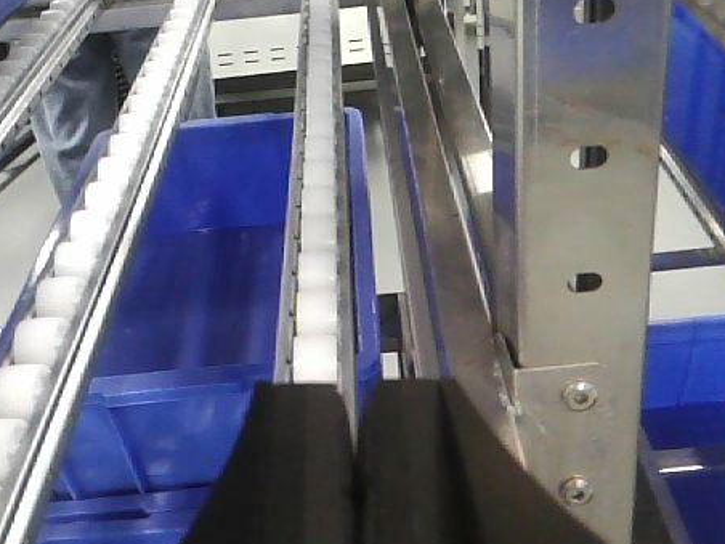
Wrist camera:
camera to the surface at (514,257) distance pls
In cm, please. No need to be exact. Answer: 29 cm
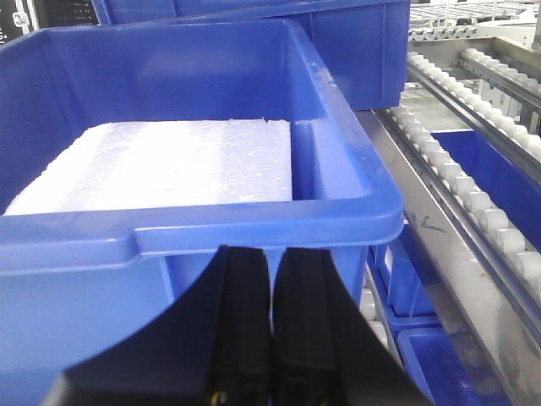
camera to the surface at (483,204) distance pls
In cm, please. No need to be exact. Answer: 47 cm
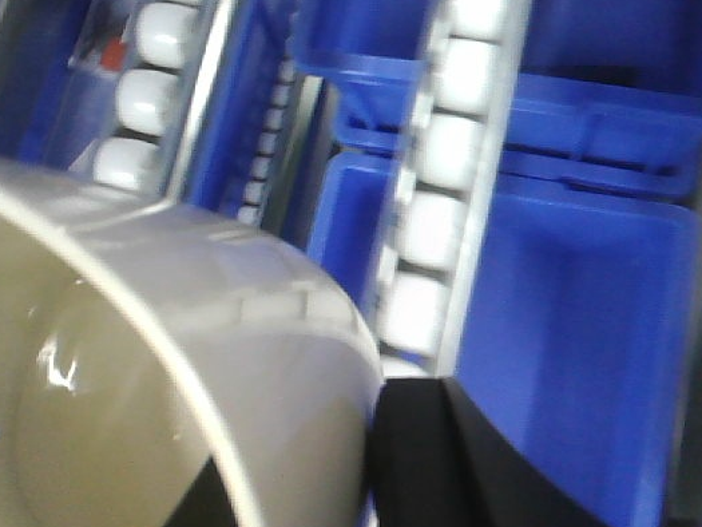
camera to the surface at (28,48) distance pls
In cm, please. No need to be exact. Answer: 31 cm
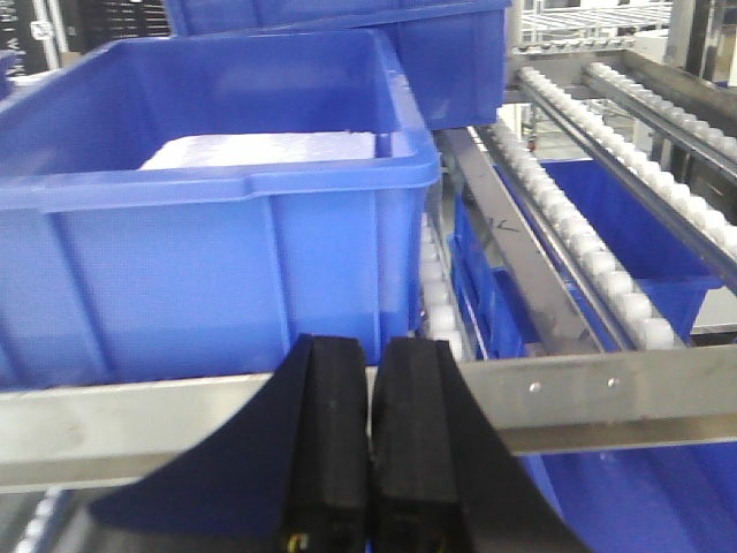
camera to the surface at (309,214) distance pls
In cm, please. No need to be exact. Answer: 36 cm
